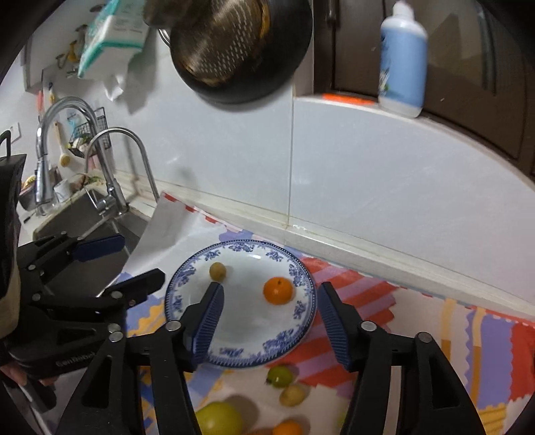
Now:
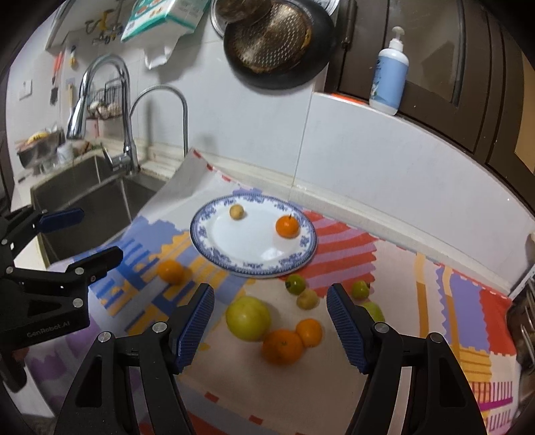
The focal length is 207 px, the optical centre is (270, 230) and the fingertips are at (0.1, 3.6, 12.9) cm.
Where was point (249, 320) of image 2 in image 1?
[219, 427]
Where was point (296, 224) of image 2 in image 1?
[288, 288]
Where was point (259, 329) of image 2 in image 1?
[234, 432]
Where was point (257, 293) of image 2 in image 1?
[236, 385]
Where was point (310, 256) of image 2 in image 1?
[304, 332]
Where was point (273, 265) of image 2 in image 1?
[255, 351]
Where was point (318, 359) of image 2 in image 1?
out of view
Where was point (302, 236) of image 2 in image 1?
[297, 301]
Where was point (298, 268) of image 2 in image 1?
[285, 354]
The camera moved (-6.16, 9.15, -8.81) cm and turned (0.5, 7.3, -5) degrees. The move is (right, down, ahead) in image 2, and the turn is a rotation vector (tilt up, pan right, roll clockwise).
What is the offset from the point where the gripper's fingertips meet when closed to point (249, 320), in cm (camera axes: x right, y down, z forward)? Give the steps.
Same point in image 1: (219, 427)
Lens distortion: too large to triangulate
Depth: about 19.3 cm
Right of the camera: about -2.1 cm
Down from the camera: about 9.0 cm
Offset = (right, down, depth) - fingertips = (-2.1, 9.0, 19.3) - (0.1, 3.6, 12.9) = (-2.2, 5.4, 6.4) cm
Is that point where the fingertips would close? no
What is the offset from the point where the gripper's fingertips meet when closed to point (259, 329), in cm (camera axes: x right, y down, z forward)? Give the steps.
Same point in image 1: (234, 432)
Lens distortion: too large to triangulate
Depth: about 19.3 cm
Right of the camera: about -1.1 cm
Down from the camera: about 10.1 cm
Offset = (right, down, depth) - fingertips = (-1.1, 10.1, 19.3) - (0.1, 3.6, 12.9) = (-1.2, 6.5, 6.4) cm
Is that point where the fingertips would close? no
